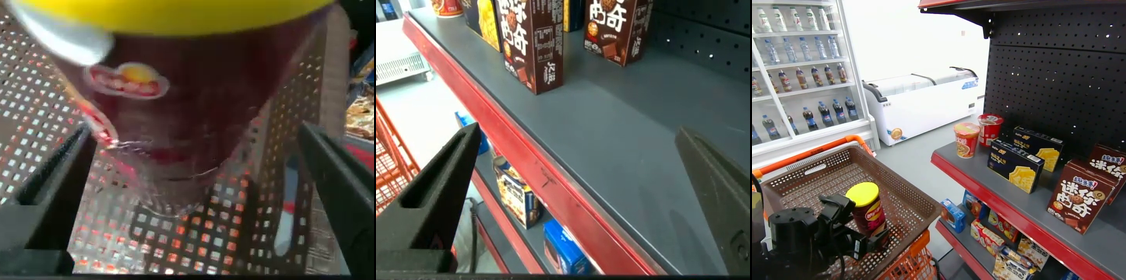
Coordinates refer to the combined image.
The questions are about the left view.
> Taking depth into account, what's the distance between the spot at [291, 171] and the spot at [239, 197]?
Looks like 60 mm.
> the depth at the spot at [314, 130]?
The depth is 120 mm.
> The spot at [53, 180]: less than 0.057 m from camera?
no
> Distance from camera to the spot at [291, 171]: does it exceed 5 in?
yes
